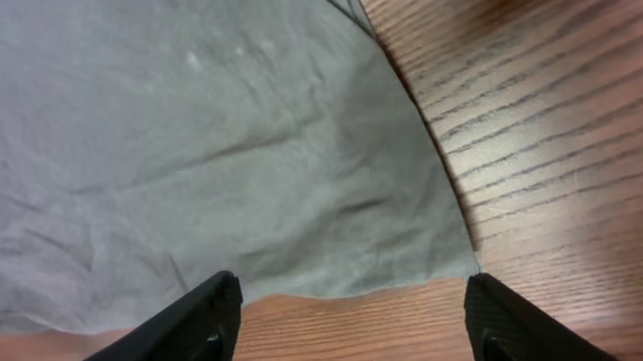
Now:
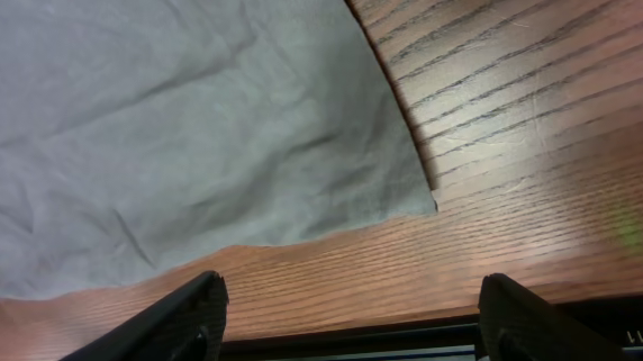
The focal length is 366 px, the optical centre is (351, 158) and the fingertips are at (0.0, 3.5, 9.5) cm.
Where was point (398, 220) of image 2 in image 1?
[438, 279]
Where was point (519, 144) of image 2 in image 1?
[560, 216]
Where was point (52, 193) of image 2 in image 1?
[113, 237]
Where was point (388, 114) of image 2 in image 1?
[437, 183]
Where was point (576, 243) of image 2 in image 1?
[617, 312]
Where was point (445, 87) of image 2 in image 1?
[490, 162]
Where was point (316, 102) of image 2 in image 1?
[370, 170]
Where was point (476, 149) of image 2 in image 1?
[517, 217]
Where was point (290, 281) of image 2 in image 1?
[325, 331]
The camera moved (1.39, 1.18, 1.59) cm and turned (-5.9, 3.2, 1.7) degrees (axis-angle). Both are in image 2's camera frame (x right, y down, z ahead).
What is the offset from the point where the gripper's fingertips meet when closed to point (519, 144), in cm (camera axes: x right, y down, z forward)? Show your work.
Match in image 1: (560, 216)
Lens distortion: small
Without the rotation = (560, 216) rotated by (5.9, -3.2, -1.7) degrees = (533, 171)
Parallax in y = 171 - 144 = 27 px
Pixels from centre = 171 - 158 = 13 px
Depth = (focal length × move down - pixels from centre × move ahead) / parallax = (366 × 1.18 - 13 × 1.59) / 27 = (431.88 - 20.67) / 27 = 411.21 / 27 = 15.2 cm
Right of the camera = (x - centre x) × depth / focal length = (519 - 351) × 15.2 / 366 = 7.0 cm
Down from the camera = (y - centre y) × depth / focal length = (144 - 158) × 15.2 / 366 = -0.6 cm
From the fingertips = (right, down, depth) - fingertips = (7.0, -0.6, 15.2) - (0.0, 3.5, 9.5) = (7.0, -4.1, 5.7) cm
Between the fingers? no
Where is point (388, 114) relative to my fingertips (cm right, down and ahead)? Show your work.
Match in image 1: (437, 183)
Lens distortion: small
Without the rotation = (437, 183) rotated by (5.9, -3.2, -1.7) degrees = (416, 143)
Parallax in y = 143 - 114 = 29 px
Pixels from centre = 143 - 158 = -15 px
Depth = (focal length × move down - pixels from centre × move ahead) / parallax = (366 × 1.18 - (-15) × 1.59) / 29 = (431.88 - (-23.85)) / 29 = 455.73 / 29 = 15.7 cm
Right of the camera = (x - centre x) × depth / focal length = (388 - 351) × 15.7 / 366 = 1.6 cm
Down from the camera = (y - centre y) × depth / focal length = (114 - 158) × 15.7 / 366 = -1.9 cm
From the fingertips = (right, down, depth) - fingertips = (1.6, -1.9, 15.7) - (0.0, 3.5, 9.5) = (1.6, -5.4, 6.2) cm
Between the fingers? no
